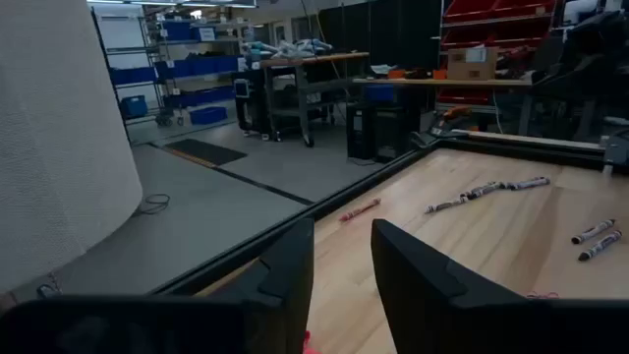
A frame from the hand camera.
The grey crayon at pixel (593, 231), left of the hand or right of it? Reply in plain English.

The side of the gripper that the grey crayon at pixel (593, 231) is on is the right.

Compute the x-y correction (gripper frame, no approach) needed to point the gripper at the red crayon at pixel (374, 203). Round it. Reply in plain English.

To line the gripper up with the red crayon at pixel (374, 203) in its own frame, it should move 8 cm to the right and 16 cm down.

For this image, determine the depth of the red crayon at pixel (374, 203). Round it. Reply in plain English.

From the viewpoint of this photo, the red crayon at pixel (374, 203) is 52 cm away.

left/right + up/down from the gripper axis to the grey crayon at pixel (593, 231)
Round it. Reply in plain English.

To line the gripper up with the grey crayon at pixel (593, 231) in its own frame, it should move 34 cm to the right and 14 cm down.

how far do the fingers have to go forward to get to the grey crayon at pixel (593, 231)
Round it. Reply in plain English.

Along where the gripper points, the separation between its tips and the grey crayon at pixel (593, 231) is 26 cm.

